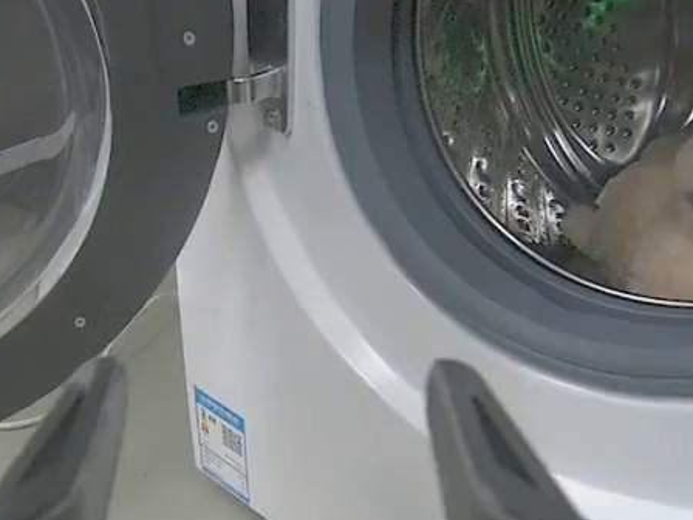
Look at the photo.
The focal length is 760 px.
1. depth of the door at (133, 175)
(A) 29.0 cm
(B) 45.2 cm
(B) 45.2 cm
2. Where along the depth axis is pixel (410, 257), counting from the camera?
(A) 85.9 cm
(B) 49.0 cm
(B) 49.0 cm
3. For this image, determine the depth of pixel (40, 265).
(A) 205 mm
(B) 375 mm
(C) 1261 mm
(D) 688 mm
(B) 375 mm
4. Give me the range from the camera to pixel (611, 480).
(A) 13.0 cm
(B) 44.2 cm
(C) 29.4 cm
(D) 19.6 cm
(B) 44.2 cm
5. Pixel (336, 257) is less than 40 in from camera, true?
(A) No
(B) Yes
(B) Yes
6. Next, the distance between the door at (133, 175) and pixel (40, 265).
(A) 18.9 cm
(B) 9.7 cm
(B) 9.7 cm
